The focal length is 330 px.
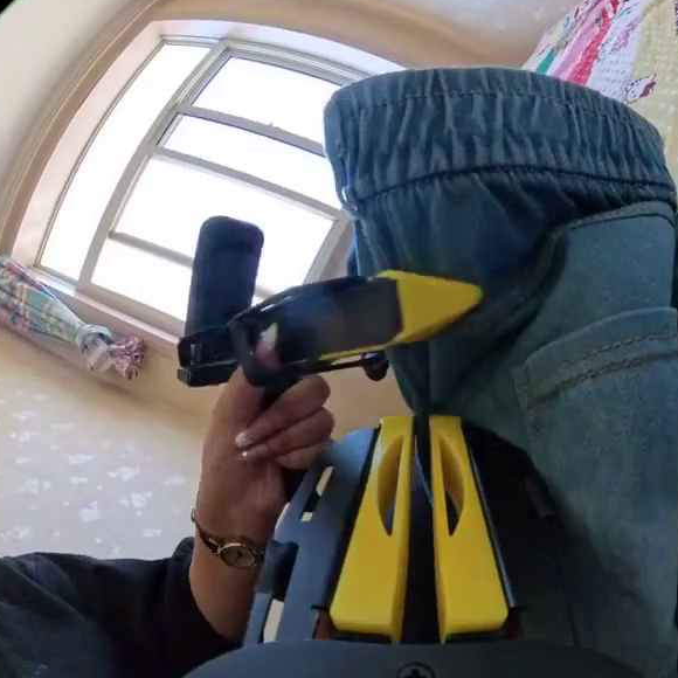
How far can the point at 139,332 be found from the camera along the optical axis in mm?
1294

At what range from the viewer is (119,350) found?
3.919 feet

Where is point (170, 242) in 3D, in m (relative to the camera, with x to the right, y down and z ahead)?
(-0.782, -0.473, 1.455)

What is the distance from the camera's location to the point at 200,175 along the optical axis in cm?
144.1

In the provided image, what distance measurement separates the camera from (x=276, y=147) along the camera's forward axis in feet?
4.716

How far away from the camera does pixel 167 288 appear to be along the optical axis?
1.456 metres

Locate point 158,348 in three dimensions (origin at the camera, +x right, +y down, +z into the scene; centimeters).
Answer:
(-75.0, 0.4, 129.9)

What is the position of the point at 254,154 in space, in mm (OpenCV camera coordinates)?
(-410, -855, 1439)

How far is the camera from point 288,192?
56.41 inches

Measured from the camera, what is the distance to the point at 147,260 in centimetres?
145.2

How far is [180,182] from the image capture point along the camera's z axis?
144.1 centimetres

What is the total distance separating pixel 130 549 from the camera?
0.596 meters
